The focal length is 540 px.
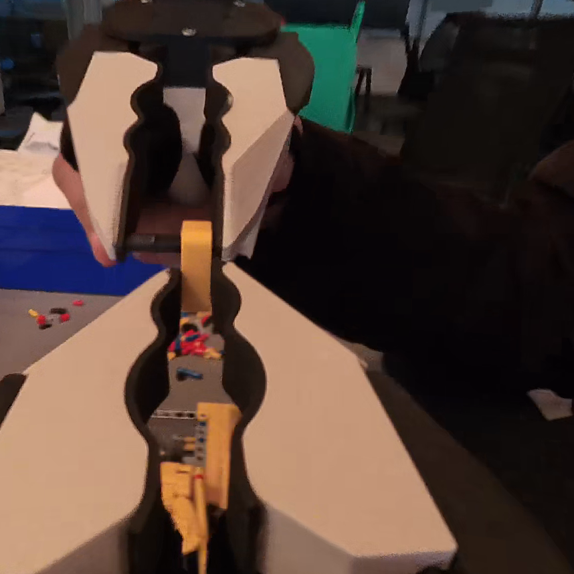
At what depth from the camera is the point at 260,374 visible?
96 millimetres

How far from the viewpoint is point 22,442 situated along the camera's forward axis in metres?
0.074

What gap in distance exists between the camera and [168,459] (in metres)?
0.346

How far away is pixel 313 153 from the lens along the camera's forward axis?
1.063 ft

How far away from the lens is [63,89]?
0.578ft

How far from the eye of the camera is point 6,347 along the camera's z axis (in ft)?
1.536
